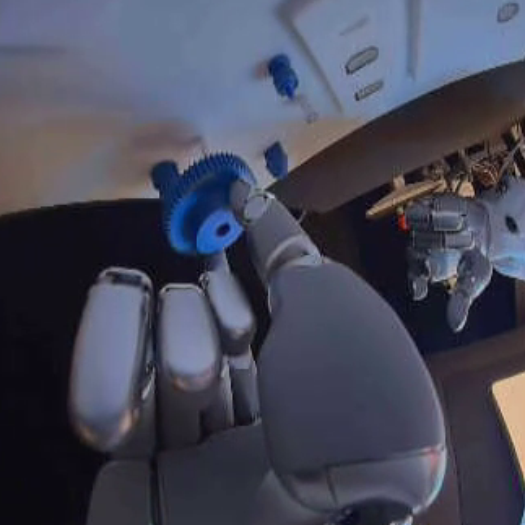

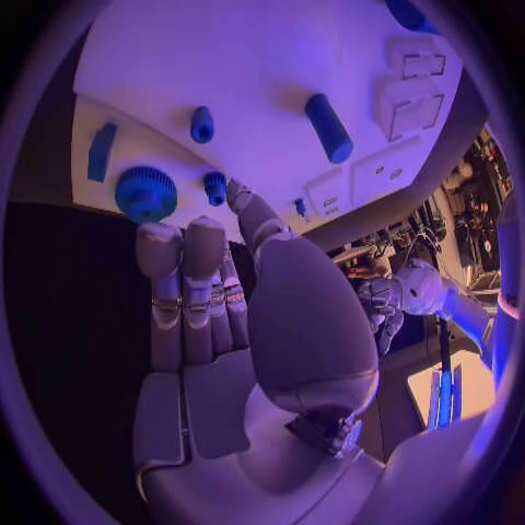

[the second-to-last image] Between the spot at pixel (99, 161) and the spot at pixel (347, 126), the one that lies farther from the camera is the spot at pixel (347, 126).
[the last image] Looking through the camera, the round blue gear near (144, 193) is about 10 centimeters away.
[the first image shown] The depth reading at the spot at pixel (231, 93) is 12 centimeters.
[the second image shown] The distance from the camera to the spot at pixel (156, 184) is 10 centimeters.
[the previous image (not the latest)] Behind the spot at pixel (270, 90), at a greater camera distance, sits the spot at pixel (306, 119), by 4 centimeters.
